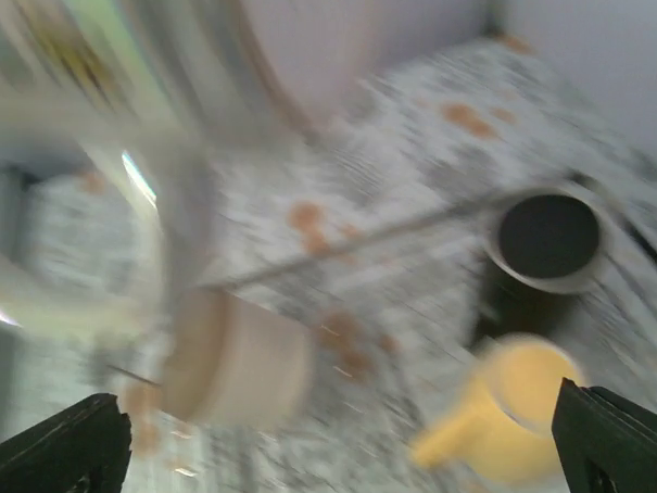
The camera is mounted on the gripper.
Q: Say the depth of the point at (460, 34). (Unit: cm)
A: 71.2
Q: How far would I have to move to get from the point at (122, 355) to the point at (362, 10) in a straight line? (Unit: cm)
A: 53.3
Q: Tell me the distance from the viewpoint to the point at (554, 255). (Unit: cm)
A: 29.9
